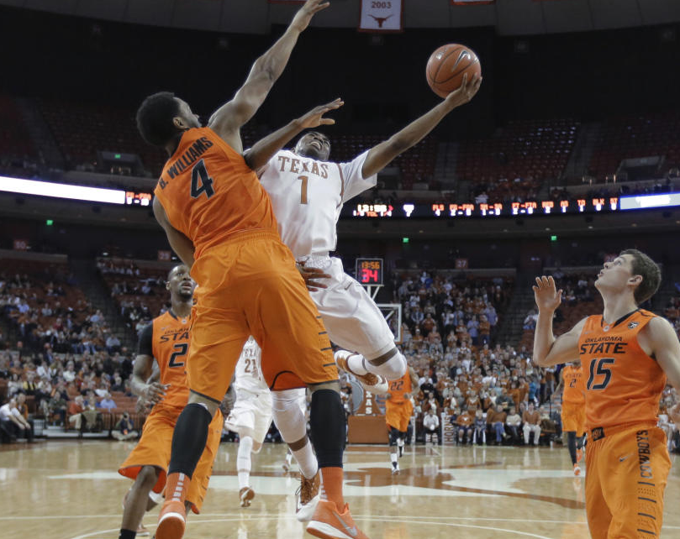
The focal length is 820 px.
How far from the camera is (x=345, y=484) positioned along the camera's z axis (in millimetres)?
12135

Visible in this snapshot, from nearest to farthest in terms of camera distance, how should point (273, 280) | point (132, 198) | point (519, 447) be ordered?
point (273, 280) → point (519, 447) → point (132, 198)

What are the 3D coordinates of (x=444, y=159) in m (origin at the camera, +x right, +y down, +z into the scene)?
(4.31, -4.53, 34.01)

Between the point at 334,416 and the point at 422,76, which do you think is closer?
the point at 334,416

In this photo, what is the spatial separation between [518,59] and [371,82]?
19.1ft

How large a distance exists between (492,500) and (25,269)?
25565mm

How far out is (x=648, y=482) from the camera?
4077 millimetres

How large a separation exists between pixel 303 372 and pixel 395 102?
2924 centimetres

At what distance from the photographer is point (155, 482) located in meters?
5.81

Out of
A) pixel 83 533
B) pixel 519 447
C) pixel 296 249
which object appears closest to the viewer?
pixel 296 249

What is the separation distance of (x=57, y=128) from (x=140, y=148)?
3.23m

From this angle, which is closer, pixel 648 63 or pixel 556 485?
pixel 556 485

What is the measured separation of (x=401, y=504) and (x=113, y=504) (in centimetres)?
331

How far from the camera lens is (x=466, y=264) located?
34637 mm

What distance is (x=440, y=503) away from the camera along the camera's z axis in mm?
9852

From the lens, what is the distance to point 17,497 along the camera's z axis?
33.2 feet

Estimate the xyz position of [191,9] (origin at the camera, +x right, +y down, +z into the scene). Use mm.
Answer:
(-5448, -9533, 30372)

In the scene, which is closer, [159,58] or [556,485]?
[556,485]

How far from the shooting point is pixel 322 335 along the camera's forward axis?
4030 mm

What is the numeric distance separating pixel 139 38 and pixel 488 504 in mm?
26716

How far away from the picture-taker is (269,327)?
3.90 meters

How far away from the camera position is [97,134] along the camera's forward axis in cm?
3299

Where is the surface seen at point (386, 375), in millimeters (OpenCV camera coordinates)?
(324, 746, 5774)
